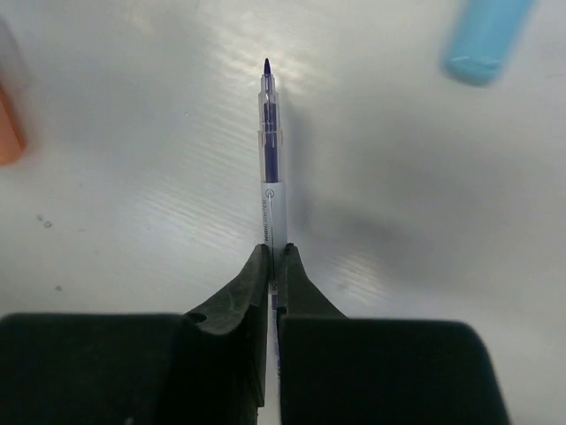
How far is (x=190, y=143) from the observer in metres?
0.169

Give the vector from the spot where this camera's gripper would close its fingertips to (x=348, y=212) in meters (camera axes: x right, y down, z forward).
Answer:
(0.034, -0.018, 0.024)

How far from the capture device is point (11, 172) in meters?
0.180

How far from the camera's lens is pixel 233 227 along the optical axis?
180 millimetres

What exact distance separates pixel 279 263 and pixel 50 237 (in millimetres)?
145

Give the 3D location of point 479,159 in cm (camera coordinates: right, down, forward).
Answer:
(8.8, -2.3, 16.1)

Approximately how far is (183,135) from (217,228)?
50mm

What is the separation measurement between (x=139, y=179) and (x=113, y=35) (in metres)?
0.067

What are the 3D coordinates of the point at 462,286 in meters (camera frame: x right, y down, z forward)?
(0.089, 0.040, 0.179)

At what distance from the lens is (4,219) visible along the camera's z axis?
18.8 cm

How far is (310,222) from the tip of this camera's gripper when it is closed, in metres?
0.034

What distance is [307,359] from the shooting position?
3.1 cm

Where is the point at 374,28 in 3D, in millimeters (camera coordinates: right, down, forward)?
(36, -78, 149)

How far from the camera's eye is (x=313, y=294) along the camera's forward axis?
0.092 metres

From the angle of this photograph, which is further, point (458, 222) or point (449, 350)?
point (458, 222)

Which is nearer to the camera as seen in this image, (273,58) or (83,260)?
(273,58)

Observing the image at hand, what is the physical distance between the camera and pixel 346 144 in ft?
0.538

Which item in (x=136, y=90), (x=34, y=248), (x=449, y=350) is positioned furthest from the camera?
(x=34, y=248)

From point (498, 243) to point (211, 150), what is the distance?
0.149 meters

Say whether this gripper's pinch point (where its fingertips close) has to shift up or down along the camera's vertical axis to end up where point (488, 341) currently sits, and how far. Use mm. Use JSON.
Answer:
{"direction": "down", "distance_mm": 52}

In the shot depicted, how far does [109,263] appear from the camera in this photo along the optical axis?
0.626 feet

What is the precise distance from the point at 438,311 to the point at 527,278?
0.155 feet

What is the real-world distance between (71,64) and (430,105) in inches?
6.64

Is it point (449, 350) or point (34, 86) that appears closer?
point (449, 350)

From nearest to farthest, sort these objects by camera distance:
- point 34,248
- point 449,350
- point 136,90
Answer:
point 449,350 → point 136,90 → point 34,248

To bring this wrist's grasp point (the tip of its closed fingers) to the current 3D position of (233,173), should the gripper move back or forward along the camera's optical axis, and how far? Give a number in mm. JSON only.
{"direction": "forward", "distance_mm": 22}

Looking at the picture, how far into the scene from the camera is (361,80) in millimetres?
155
